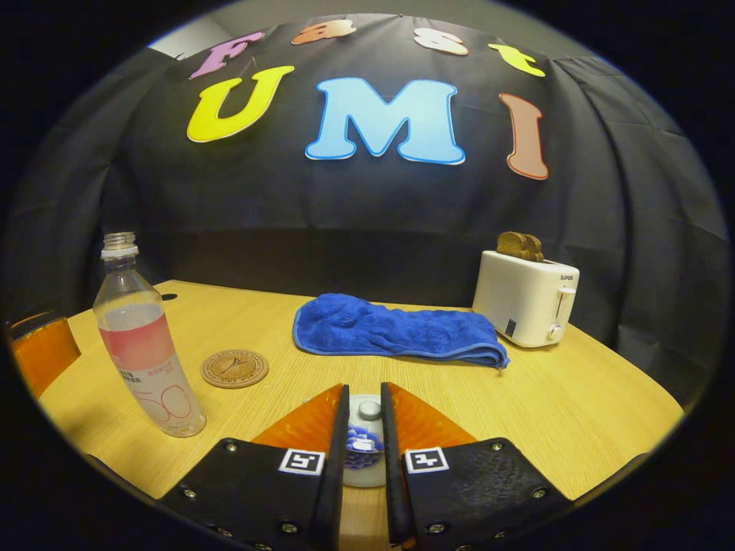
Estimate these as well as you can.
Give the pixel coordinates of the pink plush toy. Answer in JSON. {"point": null}
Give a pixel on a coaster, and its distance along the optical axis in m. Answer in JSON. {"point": [234, 368], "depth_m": 0.265}
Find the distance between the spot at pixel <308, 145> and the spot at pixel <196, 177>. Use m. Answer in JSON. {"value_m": 0.344}
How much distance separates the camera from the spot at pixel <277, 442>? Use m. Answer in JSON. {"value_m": 0.073}
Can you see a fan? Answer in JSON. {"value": false}
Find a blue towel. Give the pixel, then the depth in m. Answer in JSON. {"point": [393, 333], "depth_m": 0.402}
